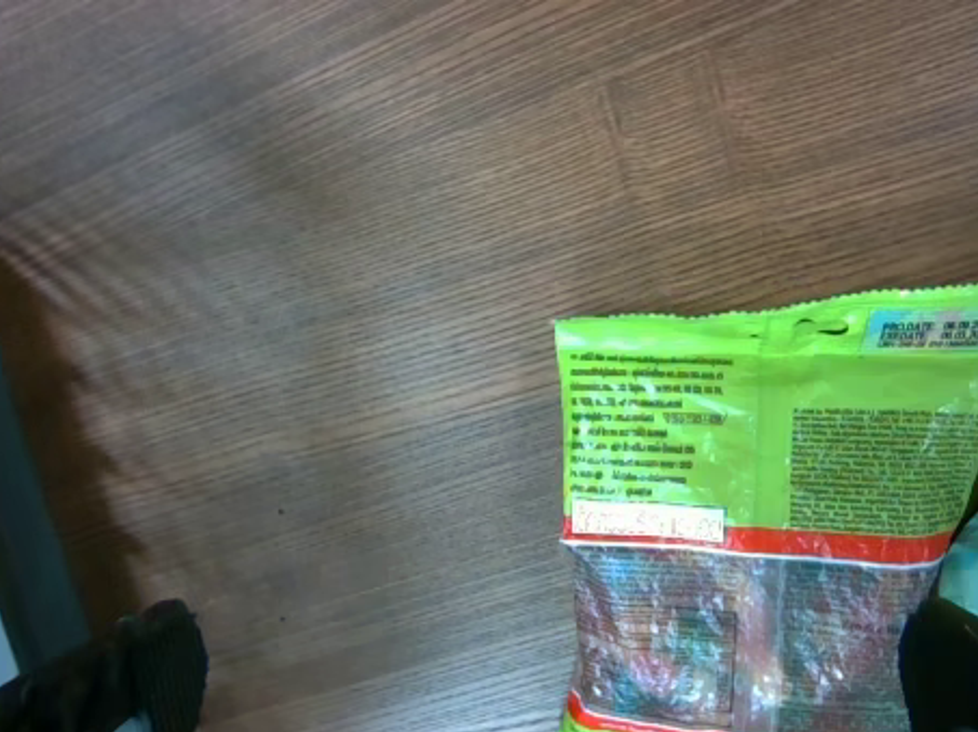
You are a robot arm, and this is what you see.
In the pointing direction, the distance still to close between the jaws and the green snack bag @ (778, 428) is 5 in.
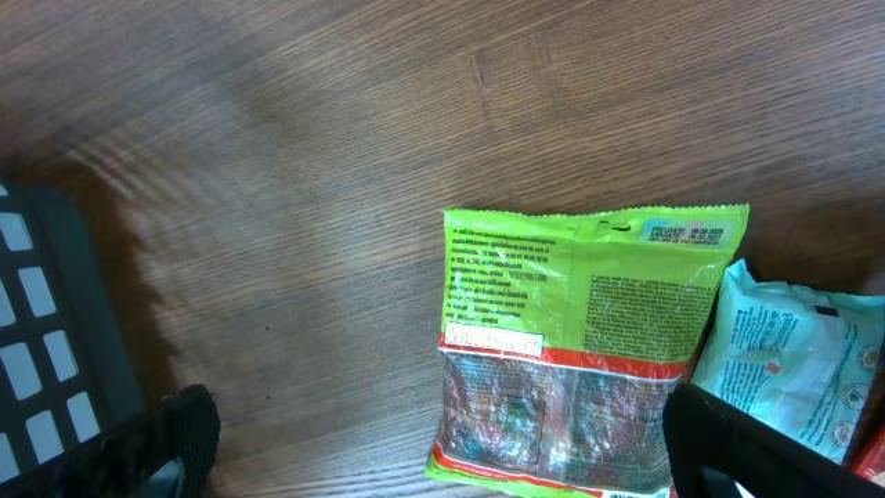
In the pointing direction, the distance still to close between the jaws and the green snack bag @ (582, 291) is 5 in.
